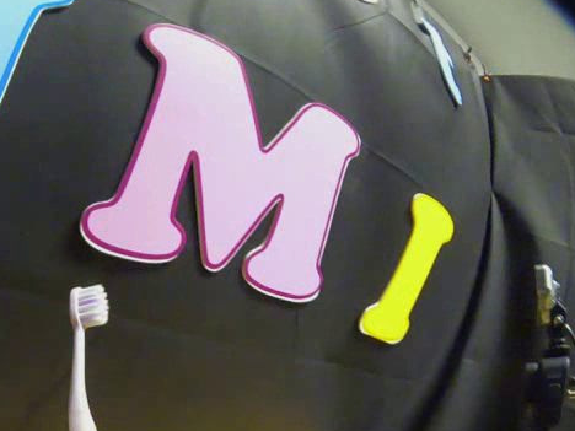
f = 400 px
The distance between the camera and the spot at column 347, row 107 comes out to fifty-nine centimetres.
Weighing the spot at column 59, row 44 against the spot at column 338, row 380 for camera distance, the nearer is the spot at column 59, row 44.
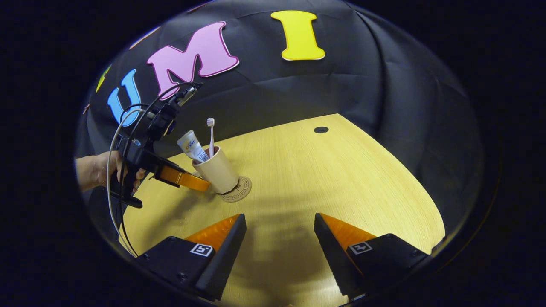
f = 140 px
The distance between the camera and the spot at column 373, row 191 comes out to twenty-two centimetres.
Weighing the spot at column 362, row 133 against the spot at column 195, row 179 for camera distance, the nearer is the spot at column 195, row 179.
